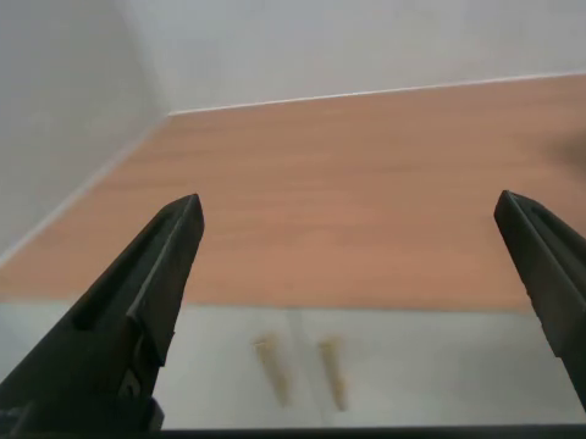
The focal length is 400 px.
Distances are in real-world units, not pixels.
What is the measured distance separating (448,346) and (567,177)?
0.916ft

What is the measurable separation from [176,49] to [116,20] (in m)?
0.125

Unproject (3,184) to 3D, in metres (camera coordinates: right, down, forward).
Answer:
(-0.438, -0.052, 0.629)

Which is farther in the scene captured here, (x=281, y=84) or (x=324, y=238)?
(x=281, y=84)

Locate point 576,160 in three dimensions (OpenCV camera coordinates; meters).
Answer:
(0.391, -0.082, 0.512)

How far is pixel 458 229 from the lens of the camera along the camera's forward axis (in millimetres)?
456

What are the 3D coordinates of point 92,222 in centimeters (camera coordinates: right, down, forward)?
(-32.1, 0.5, 65.9)

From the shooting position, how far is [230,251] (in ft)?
1.704

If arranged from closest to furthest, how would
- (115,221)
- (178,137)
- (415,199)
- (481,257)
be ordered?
1. (481,257)
2. (415,199)
3. (115,221)
4. (178,137)

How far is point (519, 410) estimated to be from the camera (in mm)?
491

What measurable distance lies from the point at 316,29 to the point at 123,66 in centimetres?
41.6

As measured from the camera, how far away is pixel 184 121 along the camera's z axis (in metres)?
0.953

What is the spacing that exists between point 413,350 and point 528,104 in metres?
0.514

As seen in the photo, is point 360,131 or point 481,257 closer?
point 481,257

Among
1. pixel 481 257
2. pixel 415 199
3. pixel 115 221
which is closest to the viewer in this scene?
pixel 481 257

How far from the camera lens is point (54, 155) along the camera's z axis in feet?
2.345

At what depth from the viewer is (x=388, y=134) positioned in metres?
0.684

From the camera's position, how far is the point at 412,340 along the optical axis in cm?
42.3

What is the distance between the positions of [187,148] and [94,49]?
254 mm

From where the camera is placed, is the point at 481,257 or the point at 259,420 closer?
the point at 481,257

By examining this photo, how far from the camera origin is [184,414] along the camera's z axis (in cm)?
69.0

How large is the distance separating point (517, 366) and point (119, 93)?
86.7cm

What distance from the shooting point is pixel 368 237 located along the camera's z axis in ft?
1.581
